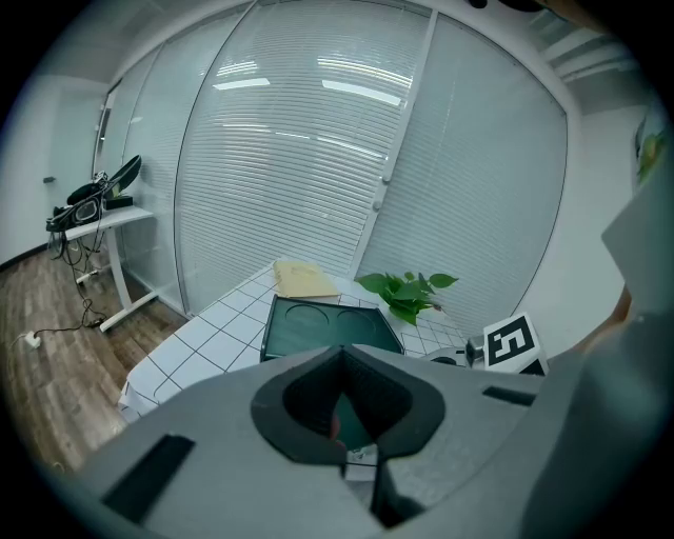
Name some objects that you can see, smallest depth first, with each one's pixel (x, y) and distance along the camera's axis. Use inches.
dark green tray: [294, 325]; 10.5 in
green leafy plant: [405, 299]; 14.0 in
yellow folder: [295, 279]; 18.0 in

